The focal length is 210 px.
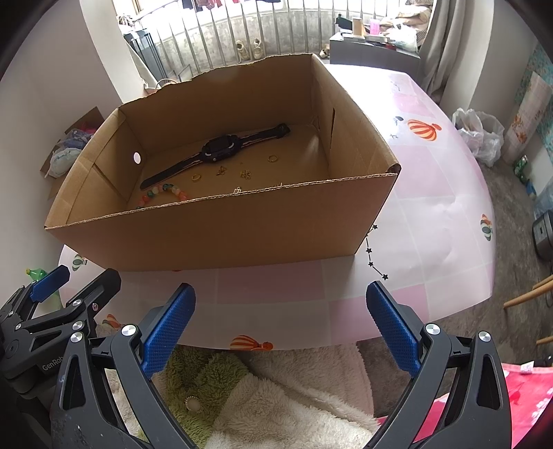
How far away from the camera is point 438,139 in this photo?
10.58 inches

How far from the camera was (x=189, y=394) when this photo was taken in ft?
0.550

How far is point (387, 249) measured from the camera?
0.197 m

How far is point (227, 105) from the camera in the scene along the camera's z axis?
0.916 feet

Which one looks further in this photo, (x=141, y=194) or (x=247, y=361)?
(x=141, y=194)

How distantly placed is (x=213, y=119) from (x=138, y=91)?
3.608 ft

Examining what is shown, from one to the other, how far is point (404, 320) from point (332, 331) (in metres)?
0.106

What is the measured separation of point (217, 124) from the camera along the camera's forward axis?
0.991ft

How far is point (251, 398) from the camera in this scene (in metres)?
0.154

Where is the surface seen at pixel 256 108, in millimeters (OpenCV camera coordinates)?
(-34, -181, 285)

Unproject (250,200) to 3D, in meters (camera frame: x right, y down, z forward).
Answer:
(-0.015, -0.014, 0.108)

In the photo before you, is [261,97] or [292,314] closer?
[292,314]

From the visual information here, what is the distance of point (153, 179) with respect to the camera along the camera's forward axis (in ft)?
0.944

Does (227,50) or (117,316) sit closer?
(117,316)

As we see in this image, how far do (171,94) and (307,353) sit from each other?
0.376 m

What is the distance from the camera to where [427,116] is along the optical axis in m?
0.302

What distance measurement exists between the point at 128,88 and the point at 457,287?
1.436 meters

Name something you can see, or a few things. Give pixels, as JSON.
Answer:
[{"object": "thin black star-link chain", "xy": [369, 251]}]
